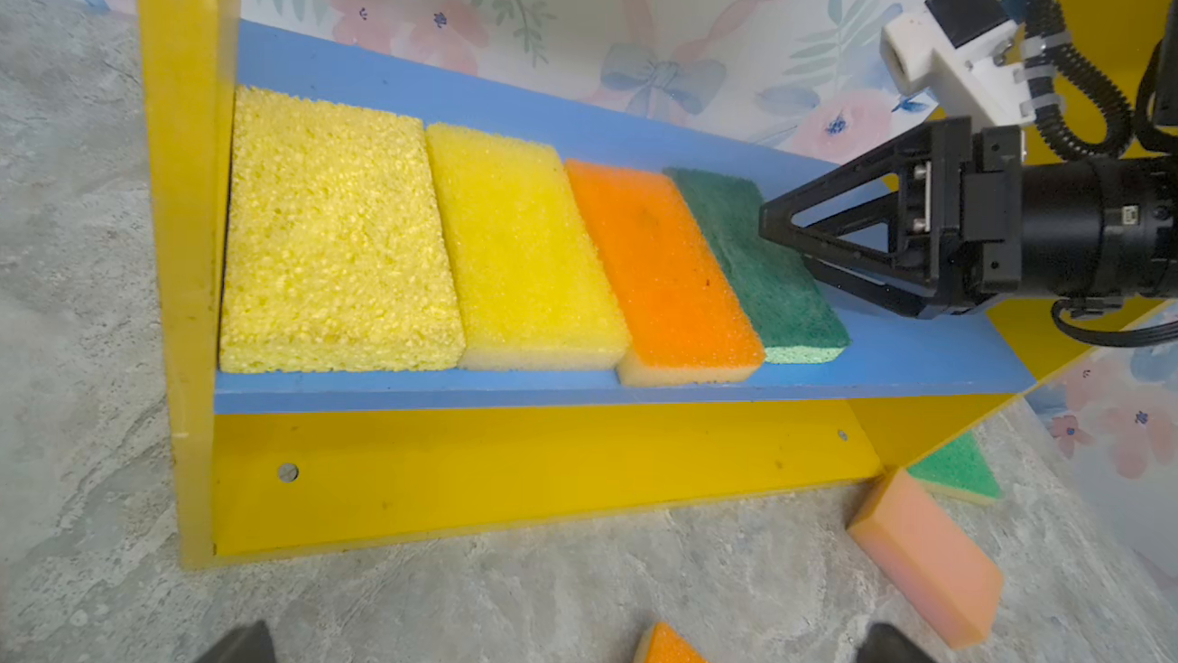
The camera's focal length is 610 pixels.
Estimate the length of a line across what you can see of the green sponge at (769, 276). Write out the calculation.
True size ≈ 11.7 cm
Edges: (715, 173), (815, 363)
Size in pixels = √((815 - 715)² + (363 - 173)²) = 215 px
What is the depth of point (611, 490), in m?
0.379
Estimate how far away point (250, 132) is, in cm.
23.2
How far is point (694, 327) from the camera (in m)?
0.266
